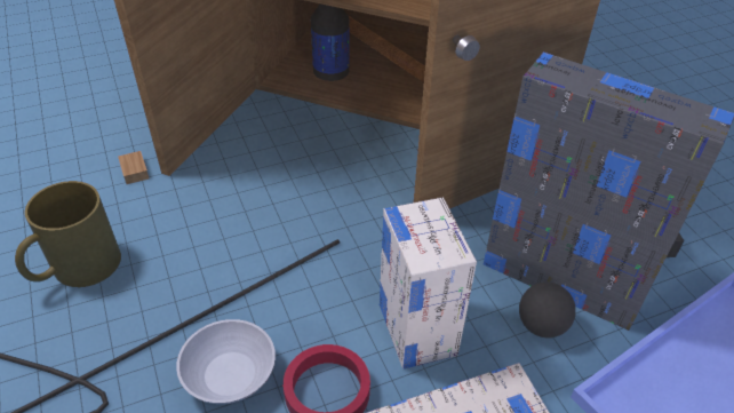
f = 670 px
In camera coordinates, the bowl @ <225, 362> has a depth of 30.5 in.
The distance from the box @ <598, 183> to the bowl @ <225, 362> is 18.3 in.
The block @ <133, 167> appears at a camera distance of 39.2 in.
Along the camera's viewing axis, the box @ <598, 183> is 28.1 in out.
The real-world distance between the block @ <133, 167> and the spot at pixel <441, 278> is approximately 21.5 in.
